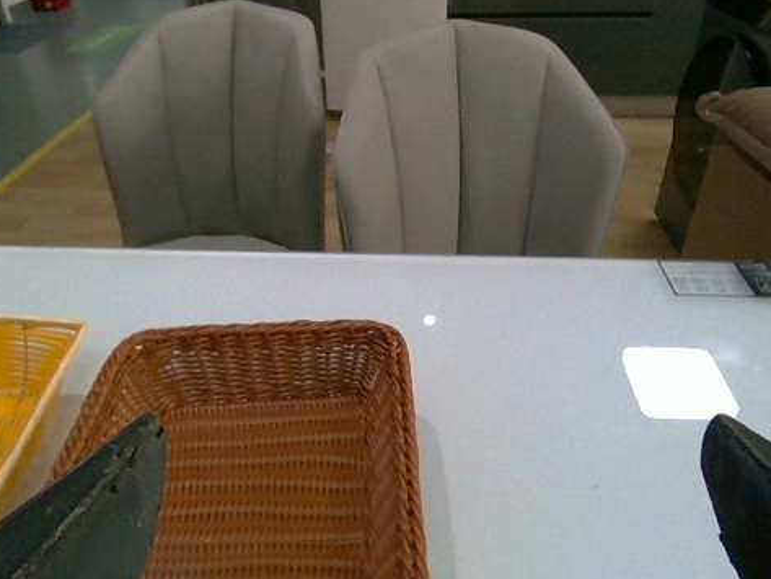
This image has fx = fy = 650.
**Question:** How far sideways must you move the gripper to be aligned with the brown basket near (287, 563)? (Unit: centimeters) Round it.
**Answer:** 7 left

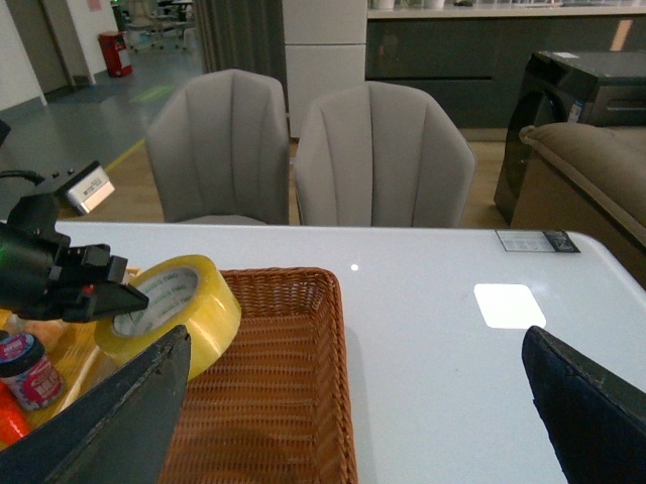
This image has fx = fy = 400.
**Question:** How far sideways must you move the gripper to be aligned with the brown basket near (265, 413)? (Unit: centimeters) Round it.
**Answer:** 7 left

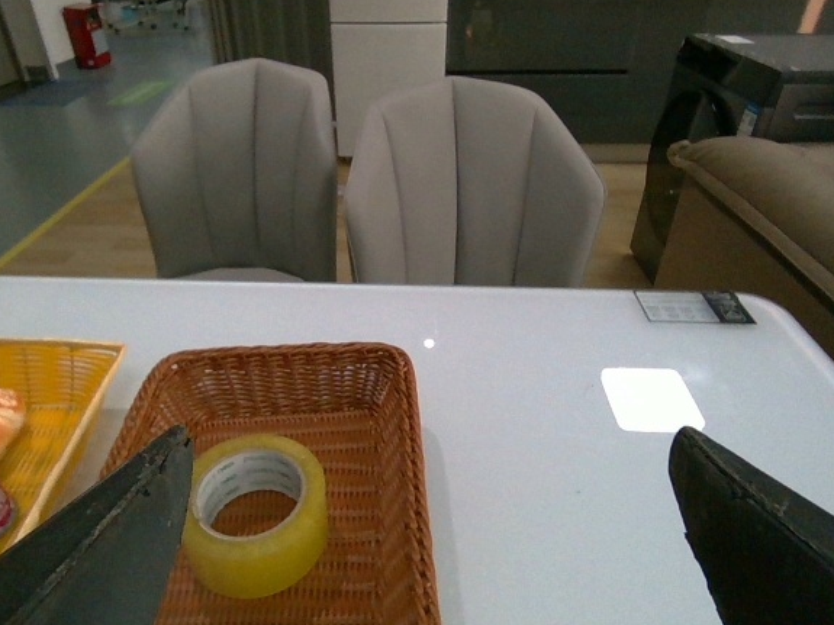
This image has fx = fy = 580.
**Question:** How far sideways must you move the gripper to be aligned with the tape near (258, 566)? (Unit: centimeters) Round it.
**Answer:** 9 left

